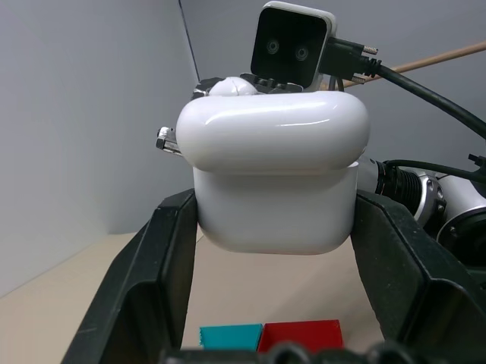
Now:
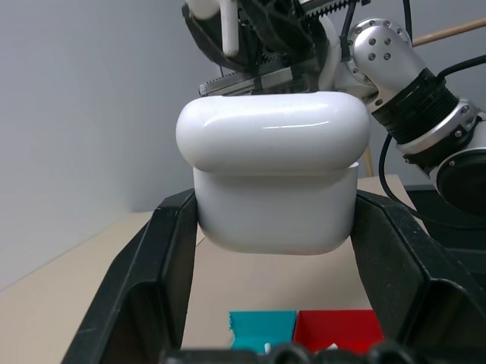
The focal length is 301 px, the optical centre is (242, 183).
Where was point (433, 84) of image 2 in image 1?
moved
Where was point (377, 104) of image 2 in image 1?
hidden
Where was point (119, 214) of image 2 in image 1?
[97, 236]
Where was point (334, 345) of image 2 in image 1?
hidden
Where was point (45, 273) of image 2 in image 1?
[17, 297]
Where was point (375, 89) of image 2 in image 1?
hidden
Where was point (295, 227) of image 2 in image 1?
moved
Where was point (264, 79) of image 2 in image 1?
hidden
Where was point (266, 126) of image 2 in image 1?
moved
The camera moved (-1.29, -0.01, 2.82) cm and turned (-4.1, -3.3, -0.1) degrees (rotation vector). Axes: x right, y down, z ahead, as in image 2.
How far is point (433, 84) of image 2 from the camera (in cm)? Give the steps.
In image 1: it moved, so can't triangulate
Depth ≈ 24.6 cm
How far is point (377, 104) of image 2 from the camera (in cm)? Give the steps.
In image 1: hidden, so can't triangulate
Depth ≈ 26.5 cm
